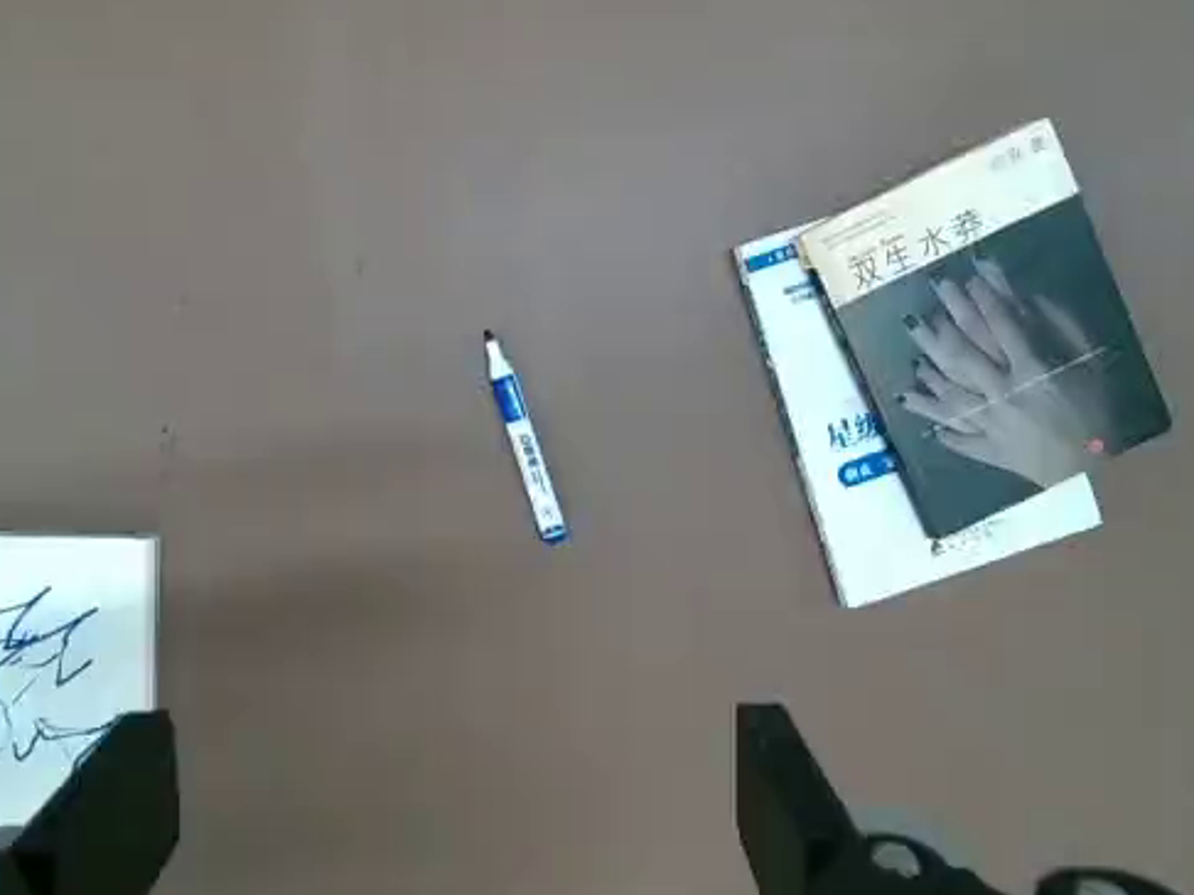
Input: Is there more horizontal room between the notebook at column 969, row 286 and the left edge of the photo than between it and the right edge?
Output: yes
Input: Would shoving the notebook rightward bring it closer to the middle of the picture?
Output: no
